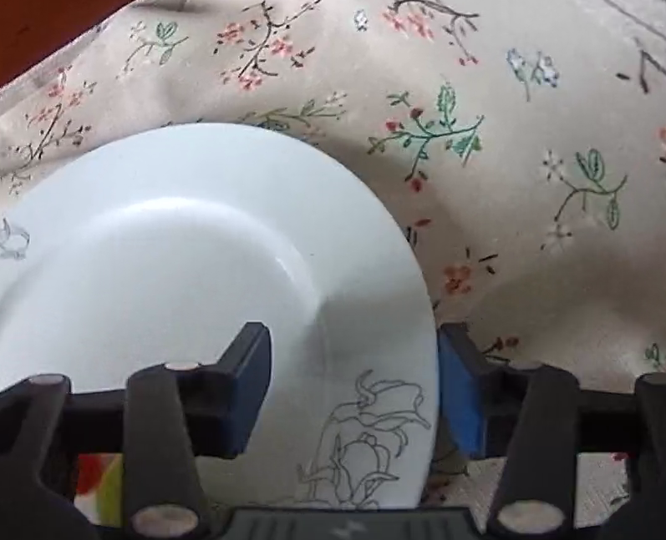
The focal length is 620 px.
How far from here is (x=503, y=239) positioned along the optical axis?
0.181 m

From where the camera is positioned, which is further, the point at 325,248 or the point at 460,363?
the point at 325,248

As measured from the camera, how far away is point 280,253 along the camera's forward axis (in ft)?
0.648

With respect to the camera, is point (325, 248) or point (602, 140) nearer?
point (602, 140)

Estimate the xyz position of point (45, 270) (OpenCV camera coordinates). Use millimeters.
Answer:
(-110, 2, 221)

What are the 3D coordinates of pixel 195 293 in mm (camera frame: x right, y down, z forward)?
(-45, 8, 201)

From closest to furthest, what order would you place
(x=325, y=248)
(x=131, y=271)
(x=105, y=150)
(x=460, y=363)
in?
(x=460, y=363) < (x=325, y=248) < (x=131, y=271) < (x=105, y=150)

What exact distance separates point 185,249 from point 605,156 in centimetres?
13.9

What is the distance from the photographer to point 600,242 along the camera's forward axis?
0.156 m

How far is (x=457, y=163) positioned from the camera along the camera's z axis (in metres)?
0.198

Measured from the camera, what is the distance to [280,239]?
19.8 cm

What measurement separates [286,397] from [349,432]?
0.024m

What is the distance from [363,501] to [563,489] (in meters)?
0.089

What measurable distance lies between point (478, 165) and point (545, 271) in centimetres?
4.3

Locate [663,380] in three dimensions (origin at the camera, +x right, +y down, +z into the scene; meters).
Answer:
(0.051, 0.019, 0.087)

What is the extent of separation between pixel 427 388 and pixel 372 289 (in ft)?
0.117

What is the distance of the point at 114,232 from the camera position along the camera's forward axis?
0.222 metres

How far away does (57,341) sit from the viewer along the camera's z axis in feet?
0.679

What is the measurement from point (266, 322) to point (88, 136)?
145mm

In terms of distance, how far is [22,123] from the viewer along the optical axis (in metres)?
0.290

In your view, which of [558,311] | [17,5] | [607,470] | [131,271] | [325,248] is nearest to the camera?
[607,470]

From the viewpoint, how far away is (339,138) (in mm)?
216

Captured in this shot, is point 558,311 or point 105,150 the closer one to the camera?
point 558,311
